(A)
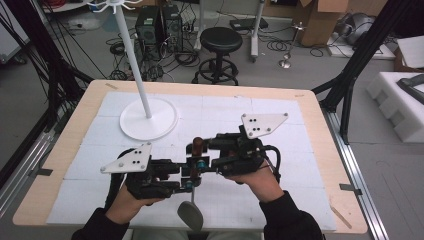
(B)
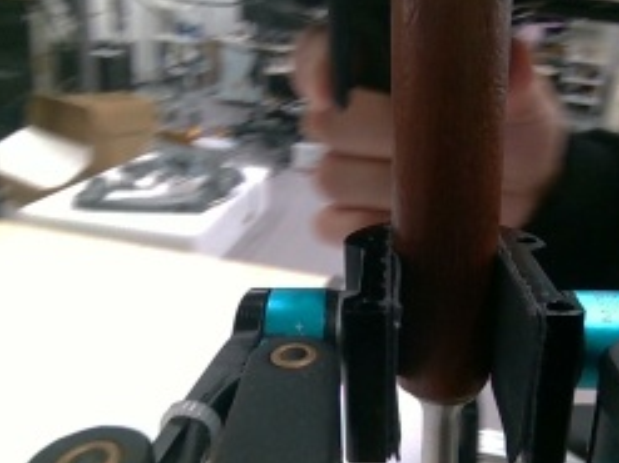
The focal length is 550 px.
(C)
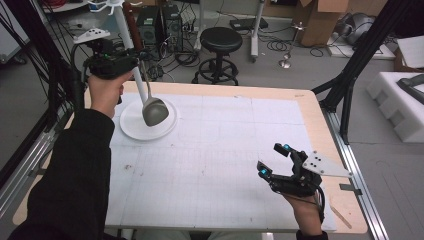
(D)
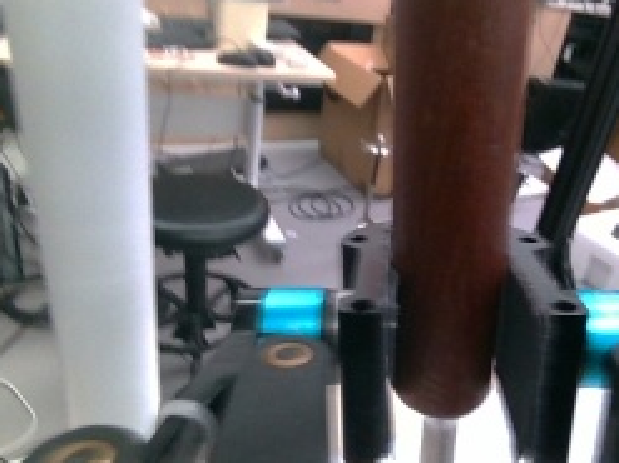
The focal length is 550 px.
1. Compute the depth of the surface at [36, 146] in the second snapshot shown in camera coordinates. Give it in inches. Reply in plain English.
I'd say 104.1 in.
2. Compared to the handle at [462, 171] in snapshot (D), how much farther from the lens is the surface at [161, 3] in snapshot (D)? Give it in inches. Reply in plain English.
Around 64.1 in, I think.
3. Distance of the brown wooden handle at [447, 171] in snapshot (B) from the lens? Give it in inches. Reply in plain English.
The brown wooden handle at [447, 171] in snapshot (B) sits about 3.4 in away.
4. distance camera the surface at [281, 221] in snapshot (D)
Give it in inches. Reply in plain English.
Roughly 83.5 in.
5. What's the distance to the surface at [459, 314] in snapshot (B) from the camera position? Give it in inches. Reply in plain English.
Its depth is about 3.6 in.
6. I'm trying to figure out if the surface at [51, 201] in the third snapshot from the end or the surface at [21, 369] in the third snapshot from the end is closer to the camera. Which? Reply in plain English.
That would be the surface at [21, 369] in the third snapshot from the end.
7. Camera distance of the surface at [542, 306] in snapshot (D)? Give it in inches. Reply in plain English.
2.9 in, roughly.
